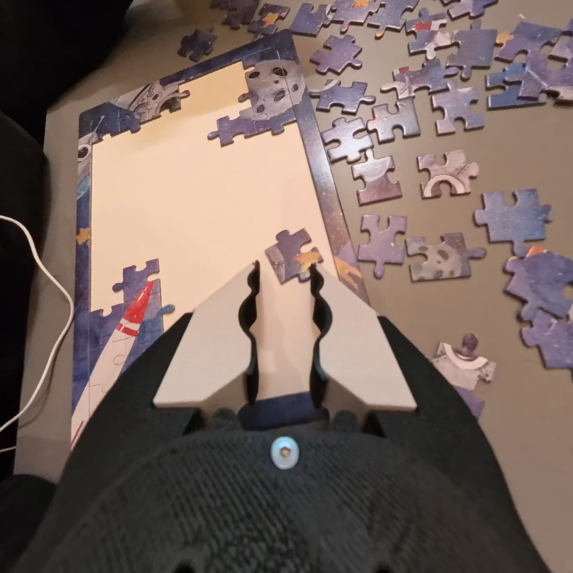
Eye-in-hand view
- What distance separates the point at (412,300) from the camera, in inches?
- About 5.6 in
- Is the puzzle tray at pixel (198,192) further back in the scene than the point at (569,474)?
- Yes
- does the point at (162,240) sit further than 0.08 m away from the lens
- Yes
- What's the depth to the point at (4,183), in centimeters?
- About 19.4 cm
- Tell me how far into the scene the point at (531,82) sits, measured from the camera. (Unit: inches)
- About 6.0 in
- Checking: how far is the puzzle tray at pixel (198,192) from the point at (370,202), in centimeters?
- About 12.9 cm
